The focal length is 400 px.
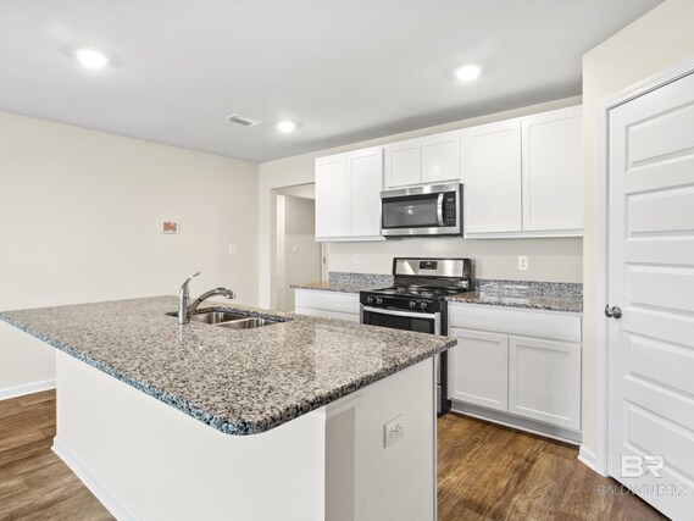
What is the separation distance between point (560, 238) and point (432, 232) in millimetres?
914

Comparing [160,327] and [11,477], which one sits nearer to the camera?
[160,327]

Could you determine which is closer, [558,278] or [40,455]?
[40,455]

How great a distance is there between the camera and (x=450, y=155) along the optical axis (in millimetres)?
3209

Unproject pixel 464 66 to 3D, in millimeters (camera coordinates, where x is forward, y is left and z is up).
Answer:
(2467, -701, 1168)

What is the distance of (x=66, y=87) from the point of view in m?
2.65

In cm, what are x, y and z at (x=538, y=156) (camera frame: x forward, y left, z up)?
(279, -129, 70)

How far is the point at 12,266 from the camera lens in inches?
125

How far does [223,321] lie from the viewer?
2300 millimetres

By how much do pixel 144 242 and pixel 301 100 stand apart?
223cm

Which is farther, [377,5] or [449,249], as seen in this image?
[449,249]

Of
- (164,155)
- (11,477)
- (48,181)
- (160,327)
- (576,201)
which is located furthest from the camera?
(164,155)

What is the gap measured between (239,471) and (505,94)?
288 centimetres

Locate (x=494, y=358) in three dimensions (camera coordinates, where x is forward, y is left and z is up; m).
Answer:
(2.77, -0.99, -0.66)

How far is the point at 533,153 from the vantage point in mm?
2814

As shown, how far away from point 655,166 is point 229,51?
7.25 ft

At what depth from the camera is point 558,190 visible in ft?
8.97

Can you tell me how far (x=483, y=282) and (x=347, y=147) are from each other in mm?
2006

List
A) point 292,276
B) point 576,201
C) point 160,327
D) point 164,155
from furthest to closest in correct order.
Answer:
point 292,276
point 164,155
point 576,201
point 160,327

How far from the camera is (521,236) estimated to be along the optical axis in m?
2.92

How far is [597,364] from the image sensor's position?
7.29 feet

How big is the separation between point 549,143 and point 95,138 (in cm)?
379

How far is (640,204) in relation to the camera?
1.98 meters
